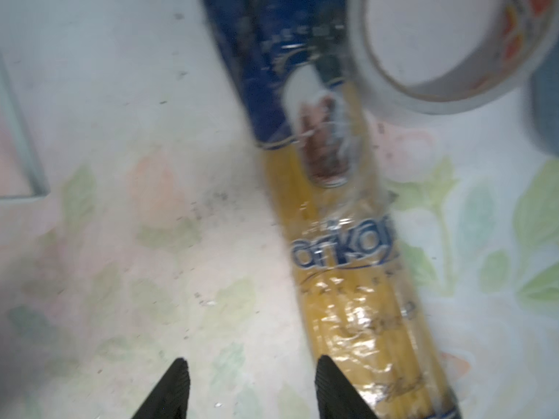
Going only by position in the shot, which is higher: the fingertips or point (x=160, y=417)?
In the shot, the fingertips appear higher than point (x=160, y=417).
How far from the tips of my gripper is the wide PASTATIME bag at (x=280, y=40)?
136 mm, roughly.
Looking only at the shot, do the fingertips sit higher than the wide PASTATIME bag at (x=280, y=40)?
No.
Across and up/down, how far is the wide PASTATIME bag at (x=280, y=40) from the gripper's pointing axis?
Shift 16 mm right and 109 mm up.
